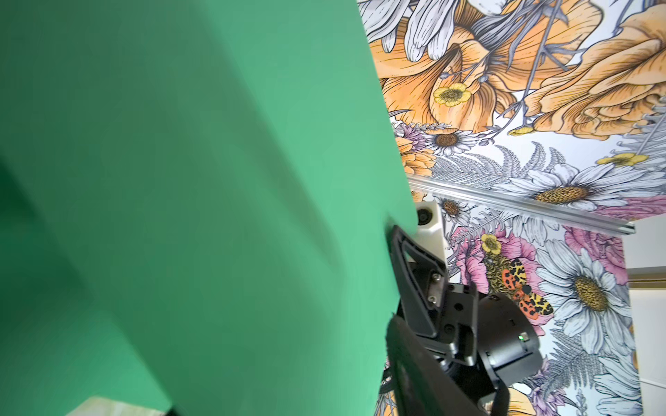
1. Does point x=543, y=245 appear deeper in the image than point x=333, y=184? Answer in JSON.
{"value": true}
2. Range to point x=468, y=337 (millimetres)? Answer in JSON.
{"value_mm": 181}
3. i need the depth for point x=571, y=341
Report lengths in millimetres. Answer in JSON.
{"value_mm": 645}
